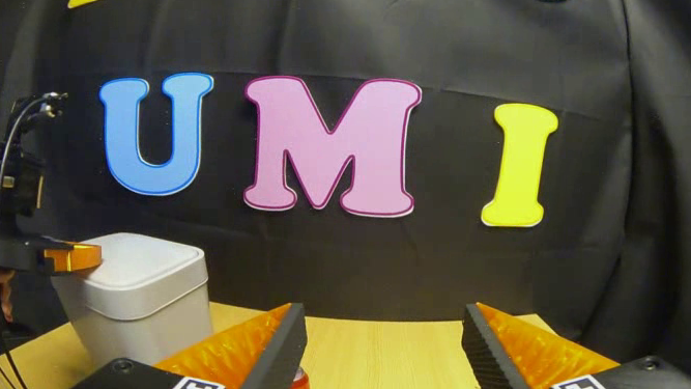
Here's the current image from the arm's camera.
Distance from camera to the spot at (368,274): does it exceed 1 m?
no
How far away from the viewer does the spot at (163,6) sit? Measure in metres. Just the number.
0.584
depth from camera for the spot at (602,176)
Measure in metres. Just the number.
0.639
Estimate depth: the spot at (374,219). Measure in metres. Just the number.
0.658
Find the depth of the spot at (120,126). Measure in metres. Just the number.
0.622
